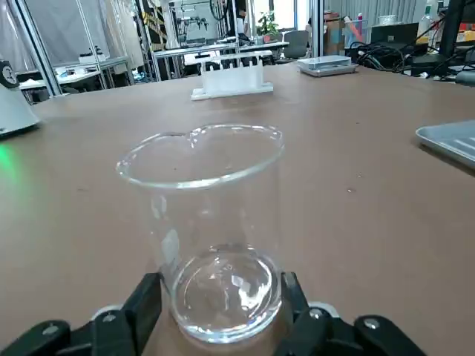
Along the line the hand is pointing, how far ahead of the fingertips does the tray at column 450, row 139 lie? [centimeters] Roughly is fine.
20 cm
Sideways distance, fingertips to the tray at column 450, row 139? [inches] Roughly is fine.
10 in right
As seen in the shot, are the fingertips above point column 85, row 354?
yes
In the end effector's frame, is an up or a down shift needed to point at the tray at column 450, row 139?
up
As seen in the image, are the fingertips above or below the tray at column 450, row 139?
below
